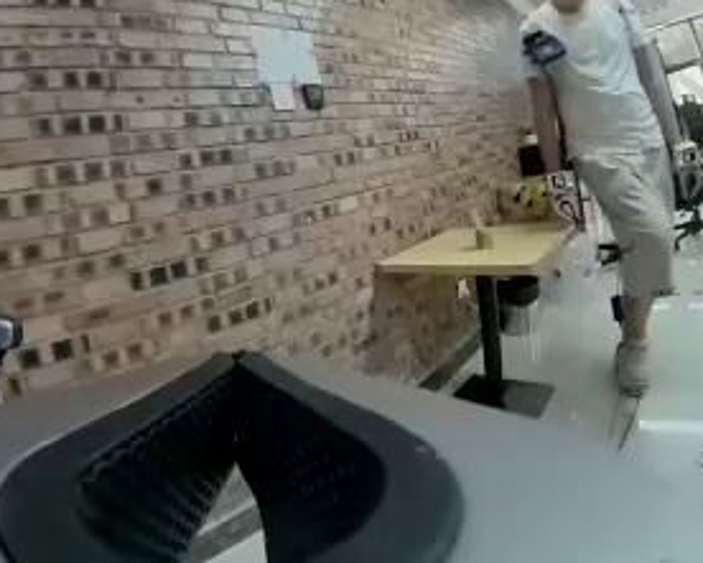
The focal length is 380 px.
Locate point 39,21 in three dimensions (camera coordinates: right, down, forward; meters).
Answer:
(-0.750, -0.613, 0.589)

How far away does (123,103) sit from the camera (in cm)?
79.7

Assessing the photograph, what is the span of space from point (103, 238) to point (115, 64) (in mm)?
472

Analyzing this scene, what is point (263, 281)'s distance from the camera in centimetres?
119.0

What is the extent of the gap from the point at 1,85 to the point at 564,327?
8.816 ft

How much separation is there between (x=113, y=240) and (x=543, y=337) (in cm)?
217.4

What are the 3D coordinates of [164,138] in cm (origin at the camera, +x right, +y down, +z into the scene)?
(-49.7, -37.3, 90.0)

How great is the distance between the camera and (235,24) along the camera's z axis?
1.032 metres

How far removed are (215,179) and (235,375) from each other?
40.77 inches

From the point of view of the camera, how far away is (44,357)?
2.410ft

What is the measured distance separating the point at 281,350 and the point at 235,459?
1.174 meters

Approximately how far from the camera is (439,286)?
6.513 feet

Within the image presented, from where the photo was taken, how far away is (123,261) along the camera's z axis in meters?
0.857

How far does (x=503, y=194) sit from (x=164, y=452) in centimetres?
271.7

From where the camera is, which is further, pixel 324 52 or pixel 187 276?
pixel 324 52

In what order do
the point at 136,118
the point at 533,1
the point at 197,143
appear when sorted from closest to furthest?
the point at 136,118
the point at 197,143
the point at 533,1

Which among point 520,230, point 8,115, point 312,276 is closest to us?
point 8,115

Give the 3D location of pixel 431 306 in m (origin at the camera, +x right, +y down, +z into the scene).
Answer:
(0.380, 0.124, 1.934)

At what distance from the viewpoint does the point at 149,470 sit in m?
0.079

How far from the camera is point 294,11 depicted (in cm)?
121.8

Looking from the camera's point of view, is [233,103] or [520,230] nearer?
[233,103]

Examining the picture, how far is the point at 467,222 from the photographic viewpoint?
7.288ft

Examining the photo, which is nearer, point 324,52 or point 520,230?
point 324,52
